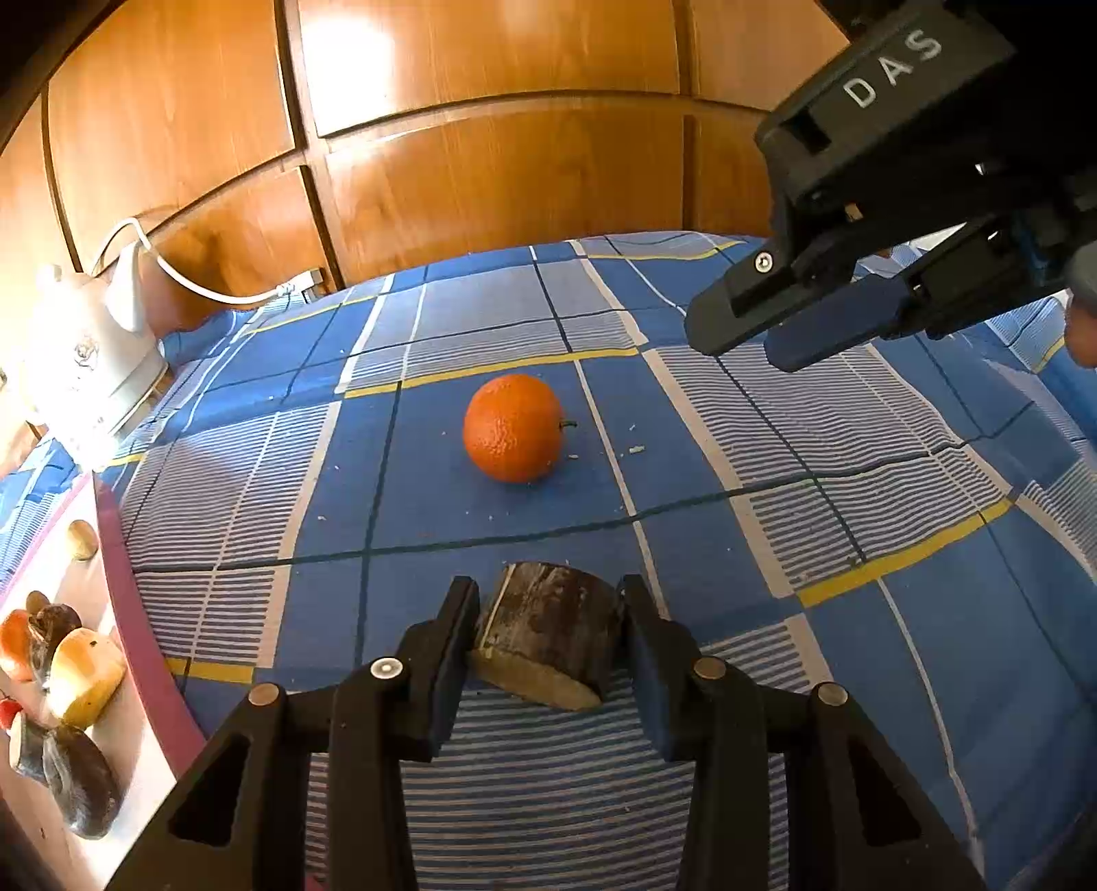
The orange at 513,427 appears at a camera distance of 0.138 metres.
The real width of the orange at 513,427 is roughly 0.035 metres.
